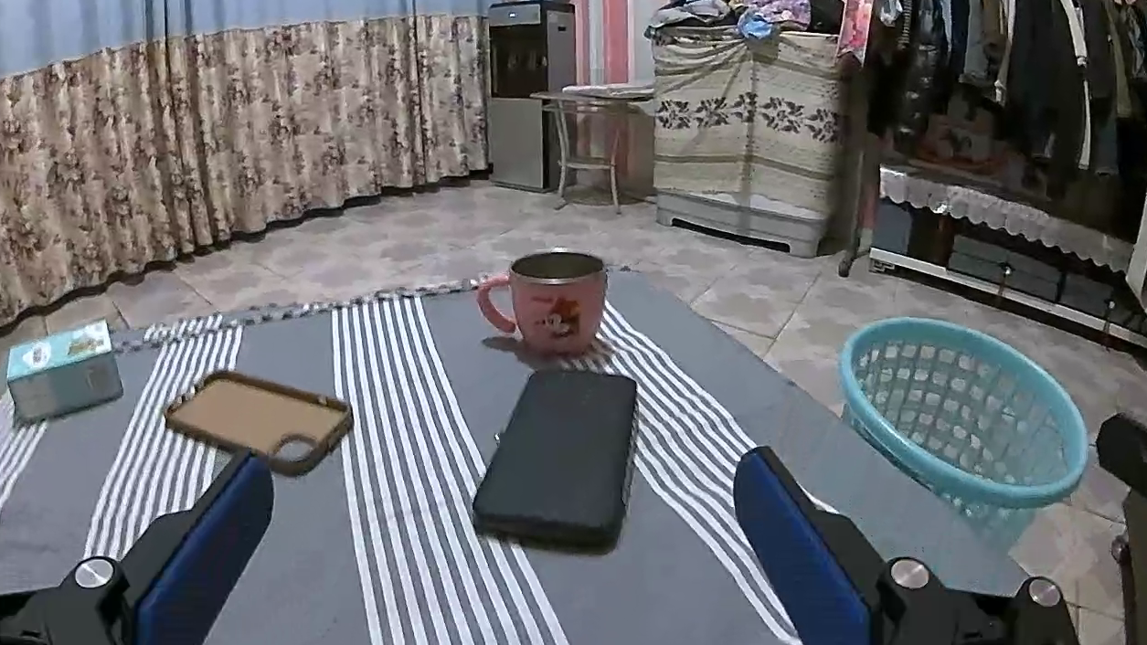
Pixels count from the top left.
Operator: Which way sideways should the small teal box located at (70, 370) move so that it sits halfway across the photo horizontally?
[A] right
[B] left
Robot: A
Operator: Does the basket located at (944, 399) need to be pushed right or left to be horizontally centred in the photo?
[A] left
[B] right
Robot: A
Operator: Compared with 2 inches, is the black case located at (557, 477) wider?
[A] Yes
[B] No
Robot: A
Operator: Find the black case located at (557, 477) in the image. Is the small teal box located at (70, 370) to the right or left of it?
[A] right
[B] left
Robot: B
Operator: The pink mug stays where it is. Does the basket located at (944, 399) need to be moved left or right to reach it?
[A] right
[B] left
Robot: B
